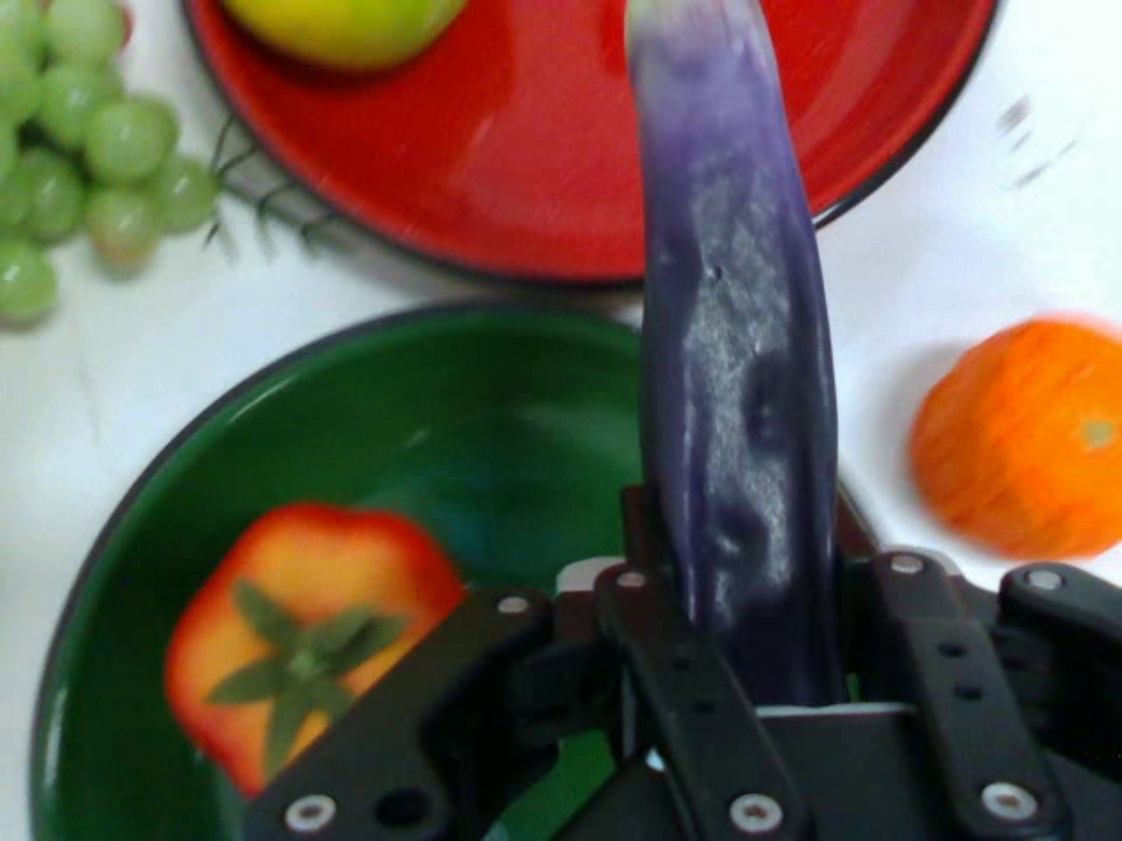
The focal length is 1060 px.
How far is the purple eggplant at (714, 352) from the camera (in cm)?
16.5
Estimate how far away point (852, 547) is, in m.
0.168
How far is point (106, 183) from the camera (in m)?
0.288
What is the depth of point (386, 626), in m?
0.228
